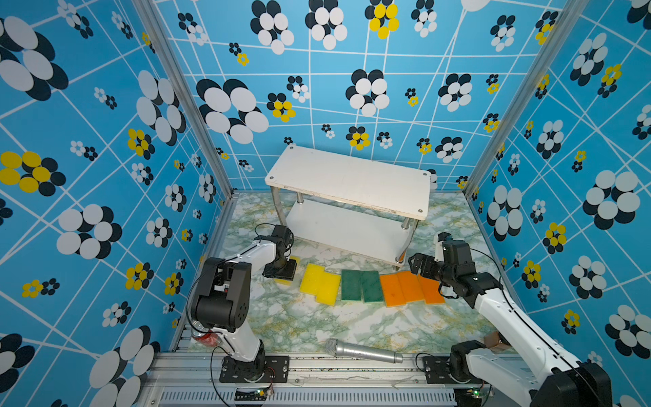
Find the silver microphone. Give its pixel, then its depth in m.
(334, 346), 0.758 m
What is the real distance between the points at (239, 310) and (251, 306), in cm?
42.8
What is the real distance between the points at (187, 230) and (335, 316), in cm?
63.2
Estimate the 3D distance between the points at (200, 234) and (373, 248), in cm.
71.2
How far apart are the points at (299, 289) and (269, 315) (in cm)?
13.2
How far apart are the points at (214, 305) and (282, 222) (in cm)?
50.5
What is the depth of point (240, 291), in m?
0.482
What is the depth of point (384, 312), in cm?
86.7
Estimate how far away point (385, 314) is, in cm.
86.1
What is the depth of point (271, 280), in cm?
94.4
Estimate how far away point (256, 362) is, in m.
0.658
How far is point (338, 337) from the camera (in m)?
0.814
